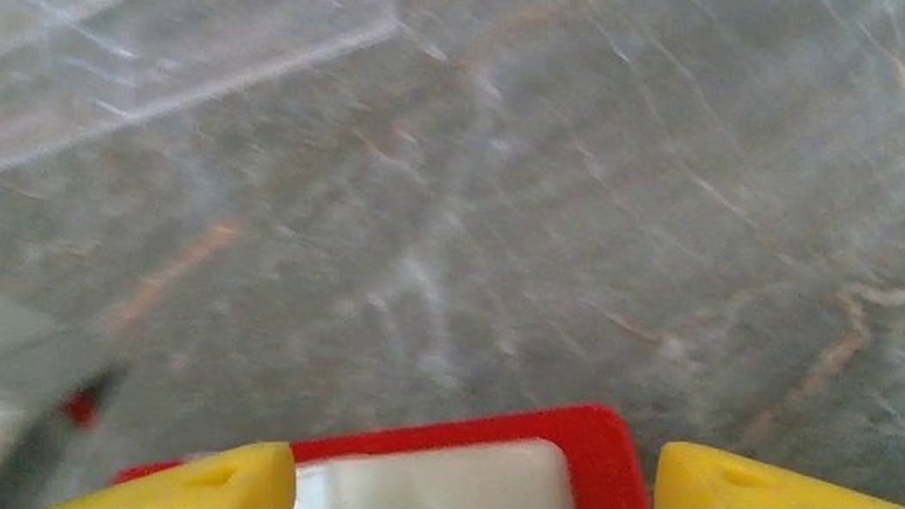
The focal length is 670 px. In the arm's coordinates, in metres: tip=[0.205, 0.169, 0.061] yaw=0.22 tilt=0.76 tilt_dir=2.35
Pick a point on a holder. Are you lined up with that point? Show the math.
Holder: pixel (615, 506)
Where the gripper would land, going straight down: (582, 434)
Offset right in the image: about 0.006 m
Offset up in the image: about -0.014 m
Image right, in the arm's axes = (cos(yaw), sin(yaw)) = (cos(0.22), sin(0.22)) = (0.976, 0.218)
Image up, in the arm's axes = (-sin(yaw), cos(yaw)) = (-0.218, 0.976)
Move = offset right * image right + offset up * image up = 0.006 * (0.976, 0.218) + (-0.014) * (-0.218, 0.976) = (0.009, -0.012) m
New position = tip + move = (0.205, 0.169) + (0.009, -0.012) = (0.214, 0.157) m
Length of the move = sqrt(0.009^2 + (-0.012)^2) = 0.015 m
Lined up (within 0.02 m)? 0.015 < 0.02, so yes
